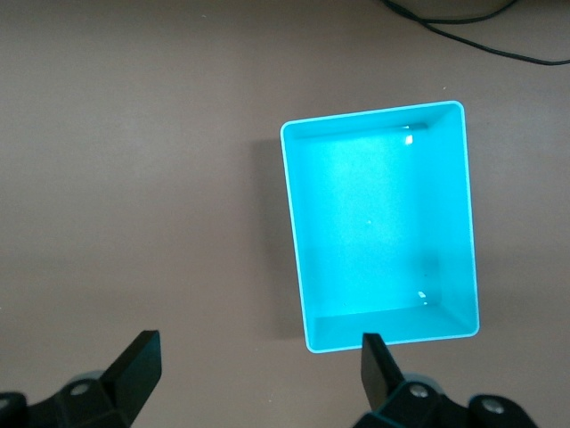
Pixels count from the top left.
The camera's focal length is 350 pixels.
Query: How far must the end effector move forward until its tips are level with the turquoise bin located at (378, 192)?
Result: 39.8 cm in the pointing direction.
Query: Wrist camera view: which way, up or down, to aim the gripper at the turquoise bin?
Result: Shift up, then it points at the turquoise bin.
Query: The turquoise bin is on the left or the right of the end effector?
Result: Easy: right.
